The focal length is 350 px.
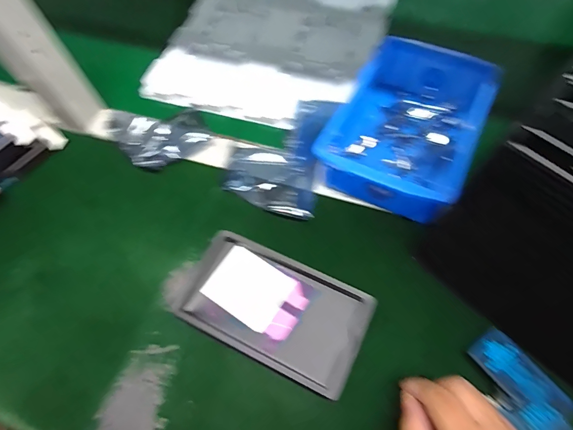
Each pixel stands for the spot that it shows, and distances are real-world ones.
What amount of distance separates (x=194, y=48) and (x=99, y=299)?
0.357m

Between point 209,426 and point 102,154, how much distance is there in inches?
12.55

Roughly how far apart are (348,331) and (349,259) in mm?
107

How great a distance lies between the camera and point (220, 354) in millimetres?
319

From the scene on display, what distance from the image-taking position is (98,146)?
0.434 meters

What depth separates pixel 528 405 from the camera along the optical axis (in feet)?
0.903

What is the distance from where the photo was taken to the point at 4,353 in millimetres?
329

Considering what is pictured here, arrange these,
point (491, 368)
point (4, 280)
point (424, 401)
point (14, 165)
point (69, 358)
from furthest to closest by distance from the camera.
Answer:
point (14, 165)
point (4, 280)
point (69, 358)
point (491, 368)
point (424, 401)

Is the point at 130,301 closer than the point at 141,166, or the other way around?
the point at 130,301

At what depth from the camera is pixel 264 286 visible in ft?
1.102

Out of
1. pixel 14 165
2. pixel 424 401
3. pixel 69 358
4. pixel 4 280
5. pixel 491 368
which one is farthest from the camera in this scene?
pixel 14 165

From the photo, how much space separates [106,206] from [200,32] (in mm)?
296

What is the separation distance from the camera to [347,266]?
391 mm

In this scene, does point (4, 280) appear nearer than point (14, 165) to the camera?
Yes

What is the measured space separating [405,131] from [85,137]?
39.4 cm

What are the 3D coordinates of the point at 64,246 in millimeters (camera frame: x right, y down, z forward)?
(-236, 33, 380)

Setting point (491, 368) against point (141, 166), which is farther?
point (141, 166)

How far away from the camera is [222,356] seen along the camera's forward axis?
0.318m

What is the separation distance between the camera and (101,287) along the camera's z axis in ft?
1.158

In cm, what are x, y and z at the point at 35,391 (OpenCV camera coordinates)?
(-21.5, 15.1, 30.6)

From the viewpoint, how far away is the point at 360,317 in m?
0.303

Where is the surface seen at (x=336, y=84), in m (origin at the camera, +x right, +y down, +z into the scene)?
(0.067, -0.174, 0.469)

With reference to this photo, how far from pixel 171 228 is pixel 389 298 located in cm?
24.1
